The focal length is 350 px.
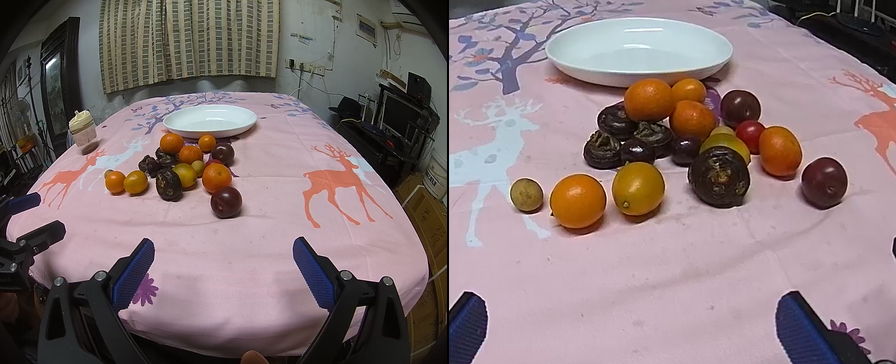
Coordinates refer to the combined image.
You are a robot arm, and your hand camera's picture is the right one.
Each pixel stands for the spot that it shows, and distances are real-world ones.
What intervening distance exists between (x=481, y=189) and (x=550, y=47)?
257 mm

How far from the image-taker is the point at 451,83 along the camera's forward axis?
0.425 m

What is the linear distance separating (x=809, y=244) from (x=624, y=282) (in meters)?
0.129

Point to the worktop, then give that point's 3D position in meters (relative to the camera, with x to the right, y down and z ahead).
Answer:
(635, 337), at (-0.018, 0.083, 0.175)

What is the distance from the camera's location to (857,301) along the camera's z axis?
19.3 cm

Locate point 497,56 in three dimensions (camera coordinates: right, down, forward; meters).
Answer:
(-0.276, -0.207, 0.498)

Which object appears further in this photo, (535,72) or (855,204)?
(535,72)

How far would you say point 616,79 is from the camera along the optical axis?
37.5 cm

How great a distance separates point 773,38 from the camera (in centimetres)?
58.9

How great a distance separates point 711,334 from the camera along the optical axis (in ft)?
0.582

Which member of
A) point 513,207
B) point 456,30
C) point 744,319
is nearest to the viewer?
point 744,319

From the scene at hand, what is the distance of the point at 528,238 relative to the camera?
233 millimetres

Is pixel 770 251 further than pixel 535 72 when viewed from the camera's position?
No

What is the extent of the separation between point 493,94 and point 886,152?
1.551ft

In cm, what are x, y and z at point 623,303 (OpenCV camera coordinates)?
(-2.7, 7.0, 19.4)

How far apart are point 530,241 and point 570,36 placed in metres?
0.383

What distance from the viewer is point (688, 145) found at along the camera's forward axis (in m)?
0.298

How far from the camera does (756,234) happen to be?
248 millimetres
